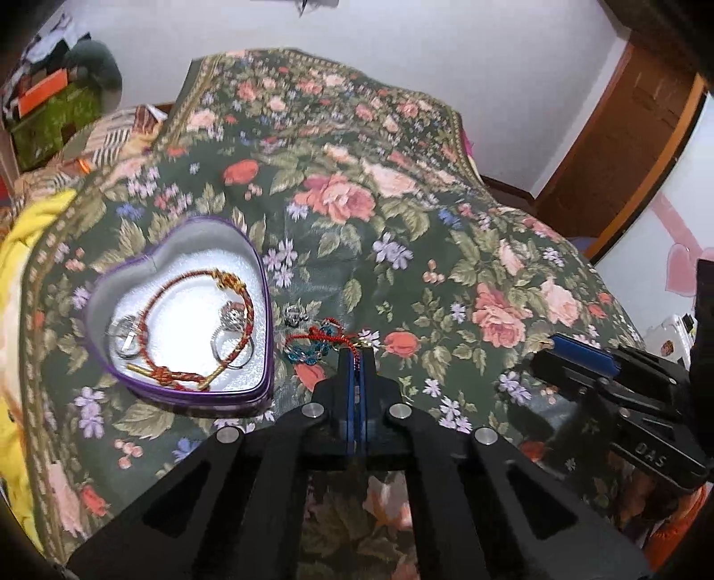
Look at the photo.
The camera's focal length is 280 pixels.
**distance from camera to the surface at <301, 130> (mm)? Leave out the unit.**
387

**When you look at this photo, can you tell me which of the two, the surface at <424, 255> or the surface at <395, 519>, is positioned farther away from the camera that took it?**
surface at <424, 255>

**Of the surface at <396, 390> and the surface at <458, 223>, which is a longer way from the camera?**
surface at <458, 223>

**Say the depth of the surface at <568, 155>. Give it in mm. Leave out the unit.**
1381

